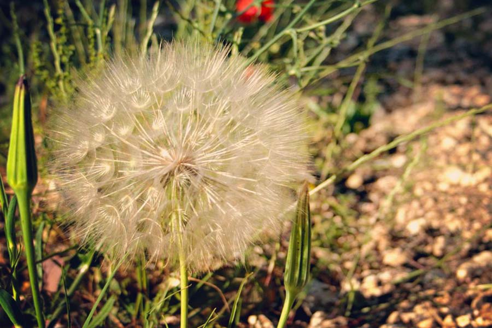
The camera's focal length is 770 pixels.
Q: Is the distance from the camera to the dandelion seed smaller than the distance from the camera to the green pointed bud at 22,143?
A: no
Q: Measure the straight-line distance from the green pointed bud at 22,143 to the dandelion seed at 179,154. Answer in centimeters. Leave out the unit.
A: 7.5
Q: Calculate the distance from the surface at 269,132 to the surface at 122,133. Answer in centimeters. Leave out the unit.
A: 6.1
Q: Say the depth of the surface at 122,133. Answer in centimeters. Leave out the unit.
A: 32.1
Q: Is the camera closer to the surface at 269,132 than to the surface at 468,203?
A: yes
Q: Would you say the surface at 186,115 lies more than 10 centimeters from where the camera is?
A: yes
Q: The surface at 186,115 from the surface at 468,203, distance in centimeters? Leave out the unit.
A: 21.7
